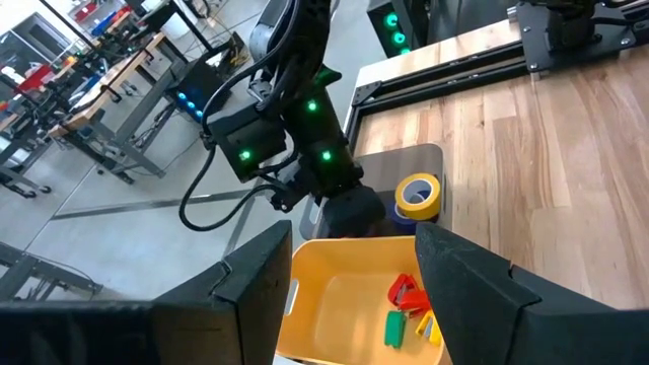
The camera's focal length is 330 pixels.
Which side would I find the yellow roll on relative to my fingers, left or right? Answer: Right.
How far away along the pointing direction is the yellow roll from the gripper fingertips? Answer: 11 inches along the approach axis.
